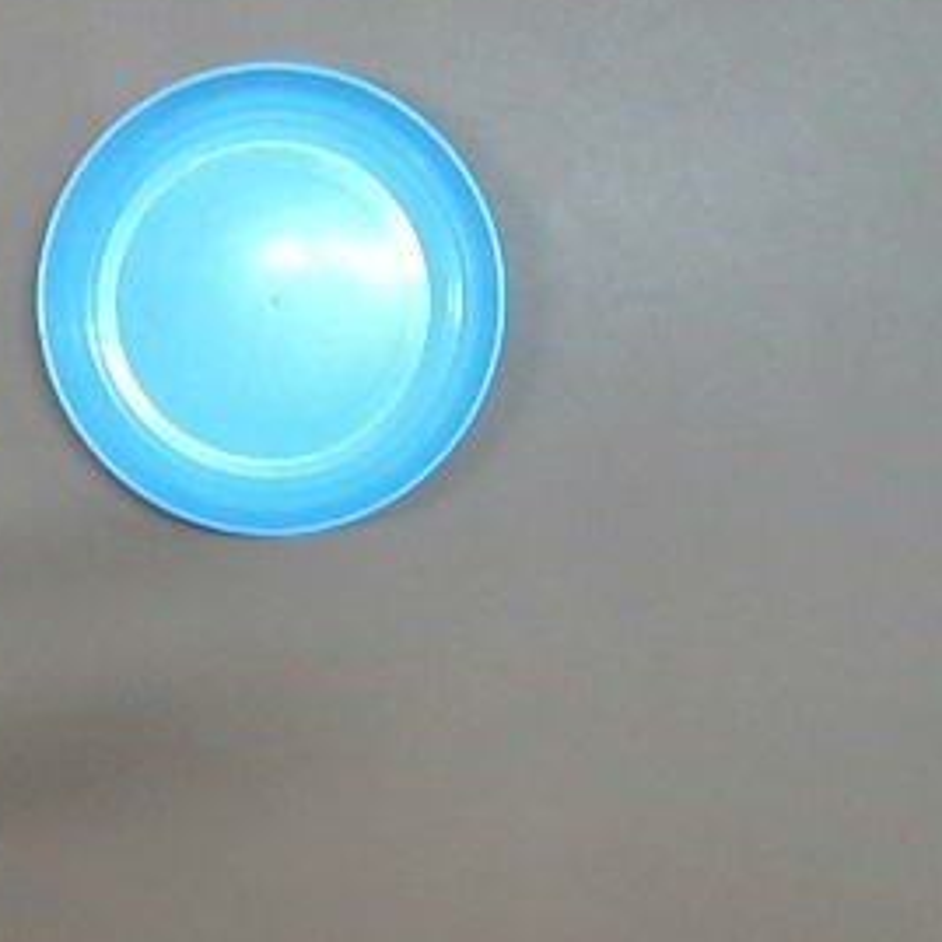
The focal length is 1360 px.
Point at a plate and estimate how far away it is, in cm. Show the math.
Pixel: (271, 253)
Edges: (271, 64), (271, 534)
Apparent span = 534 - 64 = 470 px
Physical span ~ 19.9 cm
Distance = focal length * physical span / apparent span = 1360 * 19.9 / 470 = 57.6 cm
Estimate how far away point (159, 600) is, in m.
0.612
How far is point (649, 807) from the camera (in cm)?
61.8
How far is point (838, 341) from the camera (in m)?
0.591
